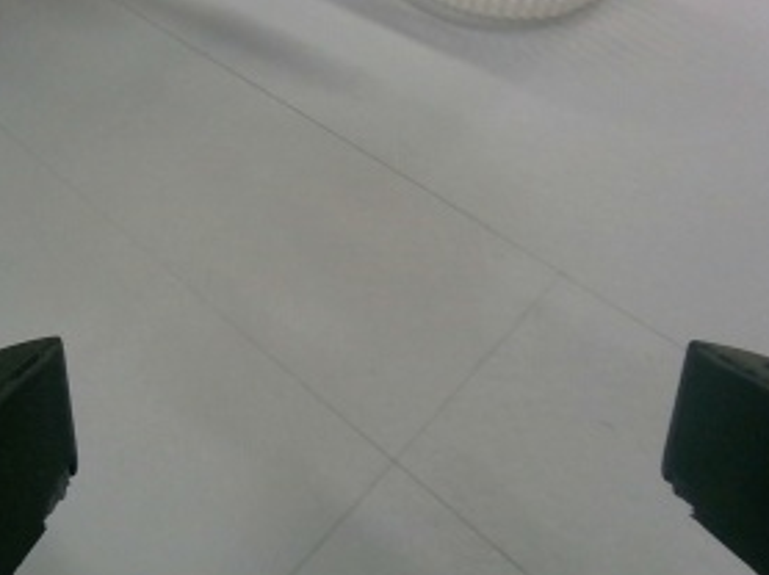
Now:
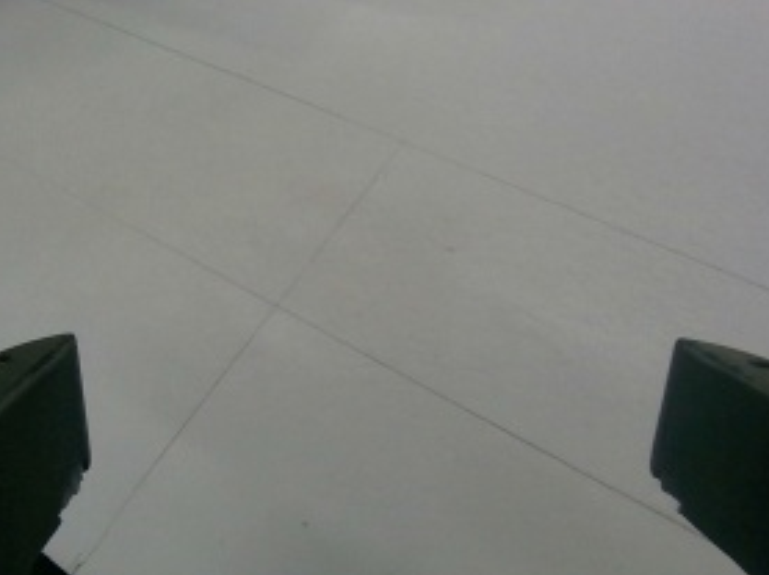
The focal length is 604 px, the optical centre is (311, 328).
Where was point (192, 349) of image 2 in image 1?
[289, 498]
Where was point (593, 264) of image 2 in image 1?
out of view
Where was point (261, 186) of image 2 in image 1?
[389, 301]
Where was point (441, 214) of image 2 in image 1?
[601, 375]
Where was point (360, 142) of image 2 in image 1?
[511, 265]
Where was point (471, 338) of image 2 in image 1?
[627, 551]
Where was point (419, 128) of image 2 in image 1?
[581, 258]
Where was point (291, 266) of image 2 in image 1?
[416, 412]
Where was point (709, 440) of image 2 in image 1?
on the gripper
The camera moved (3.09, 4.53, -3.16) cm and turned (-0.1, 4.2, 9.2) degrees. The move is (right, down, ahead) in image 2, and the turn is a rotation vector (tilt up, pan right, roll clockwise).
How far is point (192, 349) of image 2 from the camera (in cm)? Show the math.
Same point in image 1: (289, 498)
Lens distortion: small
Corrected for the turn = (289, 498) rotated by (0.1, -4.2, -9.2) degrees = (272, 502)
Parallax in y = 502 - 349 = 153 px
Pixels from centre = 502 - 328 = 174 px
Depth = (focal length · move down - pixels from centre · move ahead) / parallax = (604 · 4.53 - 174 · (-3.16)) / 153 = (2736.12 - (-549.84)) / 153 = 3285.96 / 153 = 21.5 cm
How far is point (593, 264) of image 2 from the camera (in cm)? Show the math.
Same point in image 1: out of view, so can't triangulate
Depth ≈ 21.7 cm
